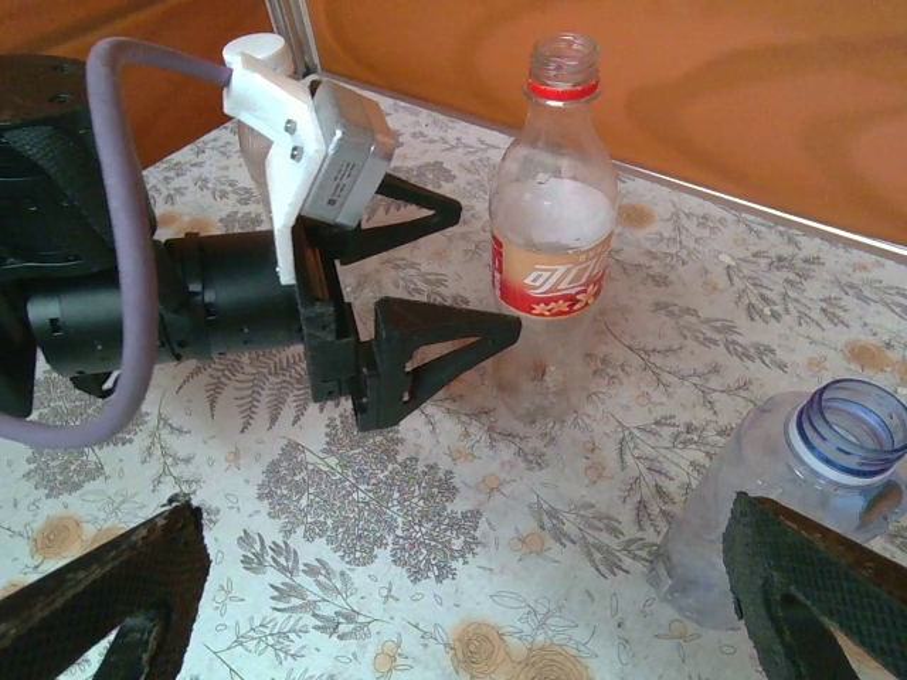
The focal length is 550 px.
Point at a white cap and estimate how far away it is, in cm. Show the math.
Position in the image: (269, 48)
Edges: (226, 45), (292, 56)
Apparent size = √((292 - 226)² + (56 - 45)²) = 67 px
Actual size ≈ 4.0 cm
Depth = focal length × actual size / apparent size = 550 × 4.0 / 67 = 32.8 cm
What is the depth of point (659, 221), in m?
0.515
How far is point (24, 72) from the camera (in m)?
0.180
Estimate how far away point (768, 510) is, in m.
0.083
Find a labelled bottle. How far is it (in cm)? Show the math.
Position in the image: (553, 206)
Edges: (491, 226), (614, 226)
Apparent size = 614 - 491 = 123 px
Actual size ≈ 5.9 cm
Depth = focal length × actual size / apparent size = 550 × 5.9 / 123 = 26.4 cm
